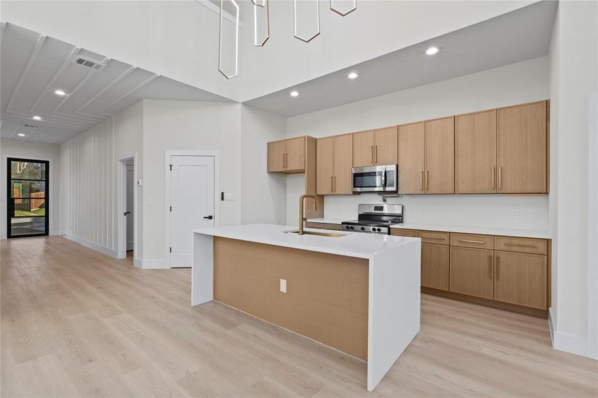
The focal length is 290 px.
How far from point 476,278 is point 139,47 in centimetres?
498

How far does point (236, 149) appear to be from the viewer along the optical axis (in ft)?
16.8

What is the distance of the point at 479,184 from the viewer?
3.50 meters

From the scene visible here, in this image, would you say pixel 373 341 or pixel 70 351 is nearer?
pixel 373 341

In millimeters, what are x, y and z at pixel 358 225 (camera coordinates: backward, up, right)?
(-4145, -380, 845)

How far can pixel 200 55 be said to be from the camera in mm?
4500

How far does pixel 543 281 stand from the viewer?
2.88m

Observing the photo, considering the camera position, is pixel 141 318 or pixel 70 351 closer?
pixel 70 351

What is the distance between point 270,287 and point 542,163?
312cm

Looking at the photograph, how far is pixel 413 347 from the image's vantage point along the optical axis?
2344 mm

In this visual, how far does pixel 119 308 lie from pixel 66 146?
307 inches

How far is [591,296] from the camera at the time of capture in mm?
2166

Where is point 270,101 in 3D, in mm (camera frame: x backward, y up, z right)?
(-5008, 1662, -488)

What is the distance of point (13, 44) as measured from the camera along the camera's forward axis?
3.26m

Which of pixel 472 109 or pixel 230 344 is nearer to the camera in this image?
pixel 230 344

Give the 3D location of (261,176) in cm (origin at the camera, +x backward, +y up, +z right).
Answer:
(-548, 43, -69)

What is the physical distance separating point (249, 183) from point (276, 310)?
9.60ft

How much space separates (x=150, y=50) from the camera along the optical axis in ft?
12.8

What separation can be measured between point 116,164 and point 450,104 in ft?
19.6

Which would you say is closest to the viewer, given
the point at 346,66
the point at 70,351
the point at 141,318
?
the point at 70,351

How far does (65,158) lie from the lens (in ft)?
28.2

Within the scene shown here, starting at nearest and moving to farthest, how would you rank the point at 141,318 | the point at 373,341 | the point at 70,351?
the point at 373,341
the point at 70,351
the point at 141,318

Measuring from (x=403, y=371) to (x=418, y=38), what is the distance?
310cm
